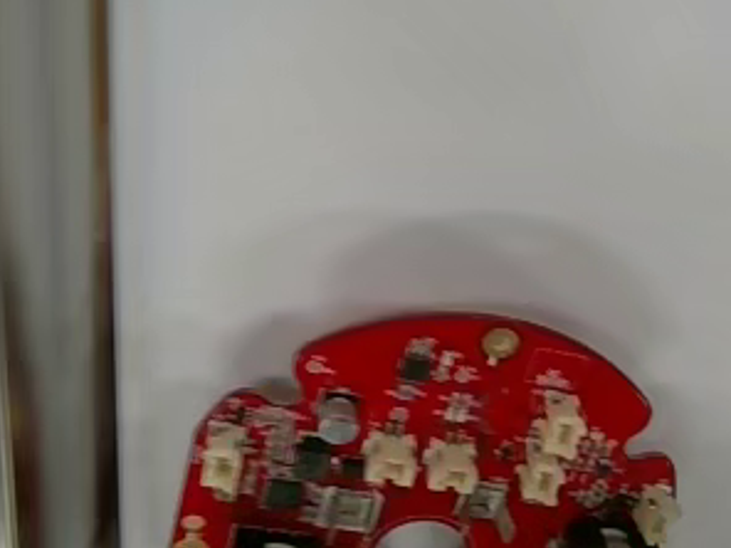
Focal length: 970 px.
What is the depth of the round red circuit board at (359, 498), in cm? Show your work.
True span ≈ 8.5 cm
Endpoints: (181, 498), (645, 498)
Span in the image = 645 - 181 = 464 px
Depth = focal length · true span / span in the image = 970 · 8.5 / 464 = 17.8 cm
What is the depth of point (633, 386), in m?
0.174
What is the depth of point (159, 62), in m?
0.152
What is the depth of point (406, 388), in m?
0.165
